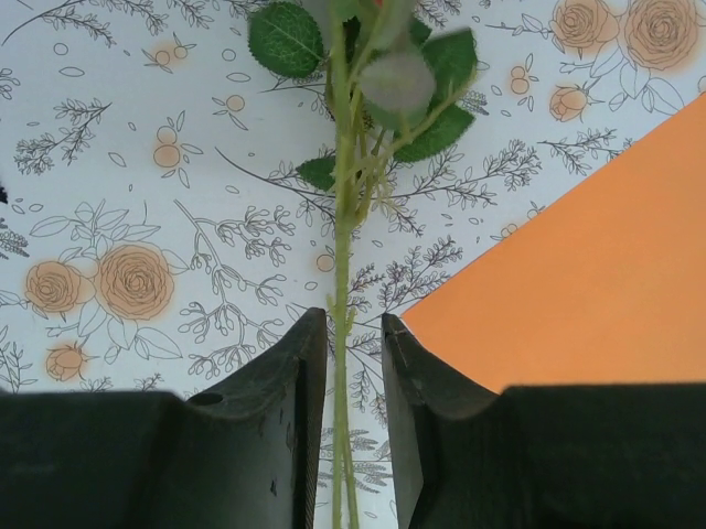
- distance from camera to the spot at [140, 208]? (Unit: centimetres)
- It's 21.5cm away.
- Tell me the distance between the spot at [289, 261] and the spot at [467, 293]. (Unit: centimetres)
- Just about 9.3cm.
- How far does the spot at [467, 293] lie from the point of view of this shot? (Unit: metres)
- 0.223m from the camera.
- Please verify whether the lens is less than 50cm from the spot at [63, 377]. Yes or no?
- Yes.
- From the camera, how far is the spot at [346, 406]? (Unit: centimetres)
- Close to 22.8cm.
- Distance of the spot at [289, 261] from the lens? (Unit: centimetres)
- Close to 22.0cm.
